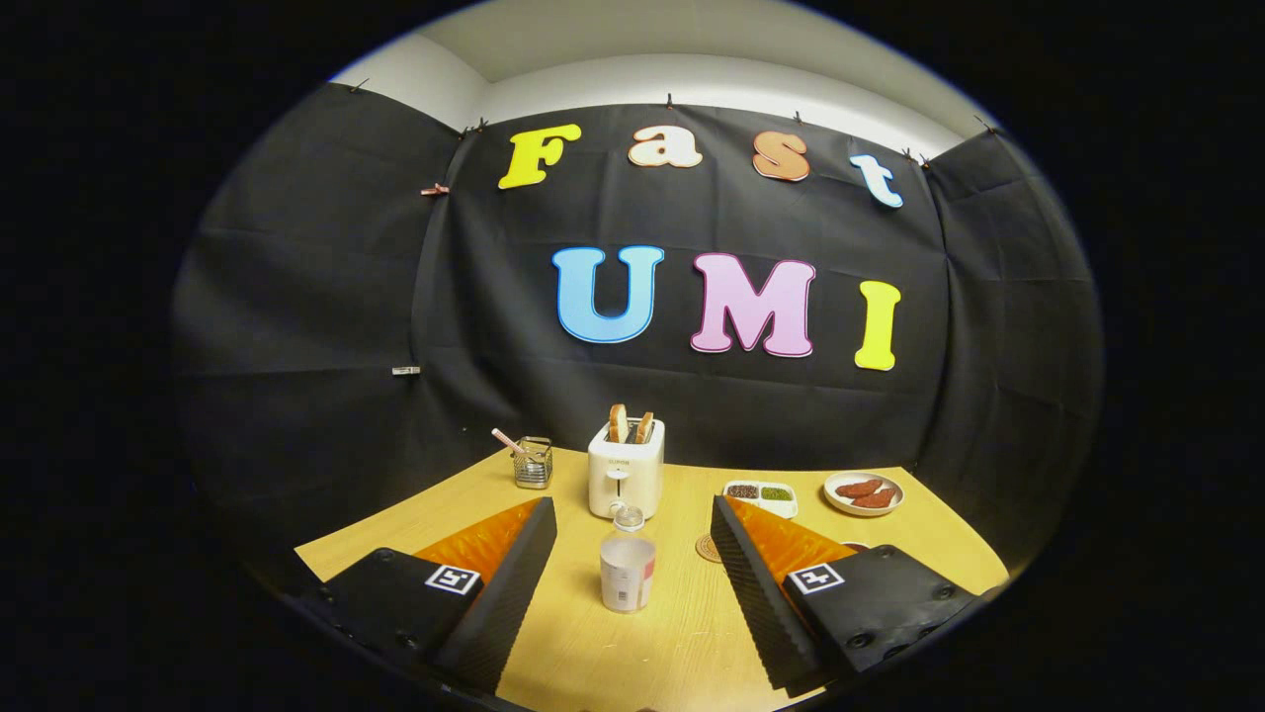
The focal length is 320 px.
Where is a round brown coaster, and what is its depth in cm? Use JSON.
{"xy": [709, 555], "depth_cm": 41.0}
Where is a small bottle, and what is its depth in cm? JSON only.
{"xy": [626, 545], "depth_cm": 27.2}
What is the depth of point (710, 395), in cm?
85.2
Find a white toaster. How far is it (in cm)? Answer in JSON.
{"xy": [626, 466], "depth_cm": 49.1}
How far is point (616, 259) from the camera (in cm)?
85.2
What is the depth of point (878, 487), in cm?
54.8
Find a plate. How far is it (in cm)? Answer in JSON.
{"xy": [845, 478], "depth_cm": 61.9}
